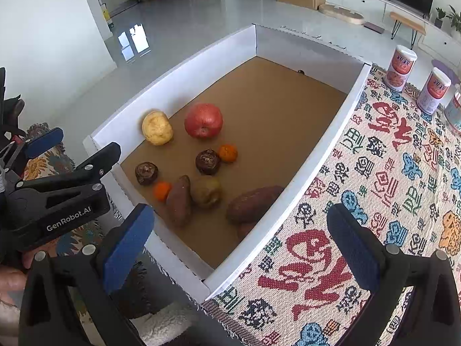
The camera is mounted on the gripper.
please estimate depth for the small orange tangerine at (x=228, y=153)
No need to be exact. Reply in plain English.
Close to 33 cm.
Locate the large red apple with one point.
(x=203, y=121)
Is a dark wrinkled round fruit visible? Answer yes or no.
yes
